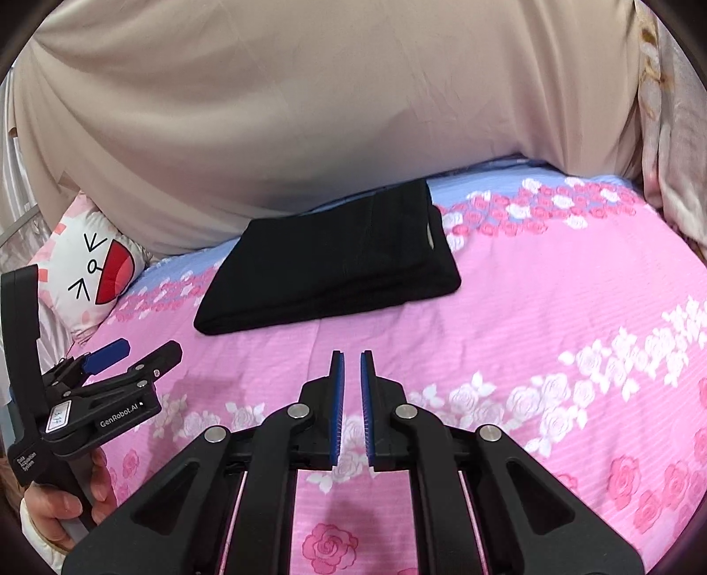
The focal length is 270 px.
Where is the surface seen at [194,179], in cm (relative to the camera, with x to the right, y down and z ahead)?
(-28.8, -19.6, 40.4)

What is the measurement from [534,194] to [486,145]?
0.110 metres

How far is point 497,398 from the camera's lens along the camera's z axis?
16.3 centimetres

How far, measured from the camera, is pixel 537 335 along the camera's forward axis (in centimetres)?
18.7

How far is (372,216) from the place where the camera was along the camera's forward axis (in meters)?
0.303

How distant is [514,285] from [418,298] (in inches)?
3.91

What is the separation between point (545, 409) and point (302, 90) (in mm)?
423

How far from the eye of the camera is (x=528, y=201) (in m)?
0.331

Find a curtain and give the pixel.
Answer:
(676, 132)

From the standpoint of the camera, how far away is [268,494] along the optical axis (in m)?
0.044

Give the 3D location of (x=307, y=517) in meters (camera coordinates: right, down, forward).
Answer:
(-0.031, 0.154, 0.133)

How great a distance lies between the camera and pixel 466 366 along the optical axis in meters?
0.193

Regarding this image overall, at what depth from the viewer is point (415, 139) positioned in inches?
13.75

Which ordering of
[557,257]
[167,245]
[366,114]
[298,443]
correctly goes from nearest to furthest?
[298,443]
[557,257]
[366,114]
[167,245]

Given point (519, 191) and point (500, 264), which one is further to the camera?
point (519, 191)

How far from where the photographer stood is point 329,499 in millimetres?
142

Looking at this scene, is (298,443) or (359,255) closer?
(298,443)

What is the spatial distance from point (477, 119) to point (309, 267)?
0.322m
